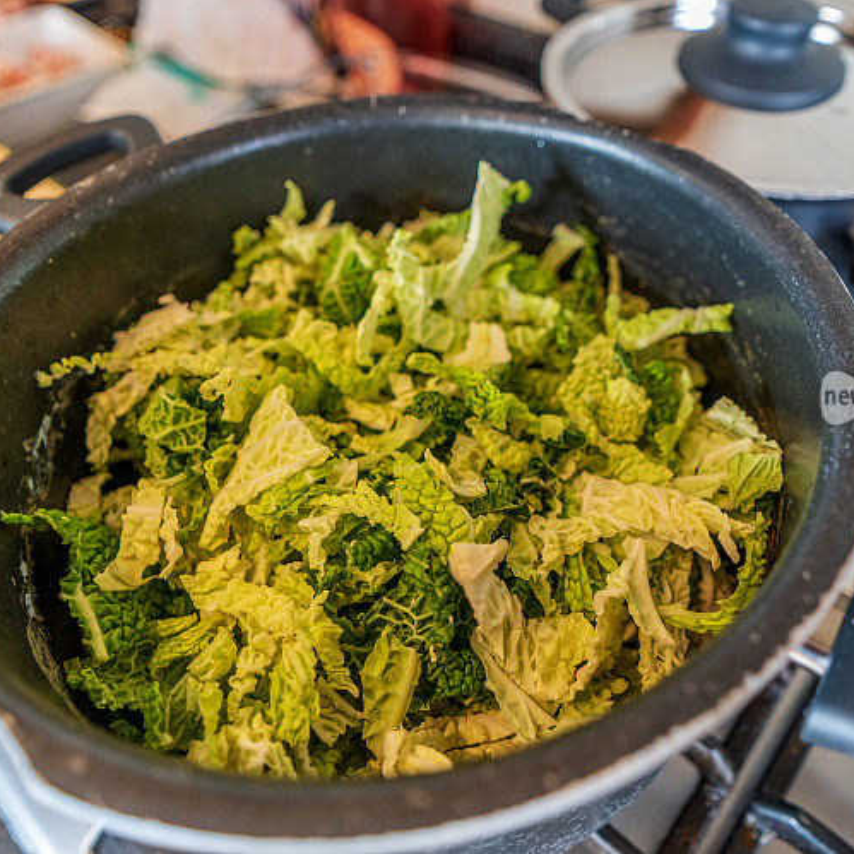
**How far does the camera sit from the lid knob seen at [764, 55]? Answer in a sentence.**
From the viewpoint of this photo, the lid knob seen at [764, 55] is 430 mm away.

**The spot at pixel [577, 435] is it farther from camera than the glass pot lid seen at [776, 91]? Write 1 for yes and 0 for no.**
0

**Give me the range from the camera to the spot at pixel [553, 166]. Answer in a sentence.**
From where the picture was taken, the spot at pixel [553, 166] is about 374 mm away.

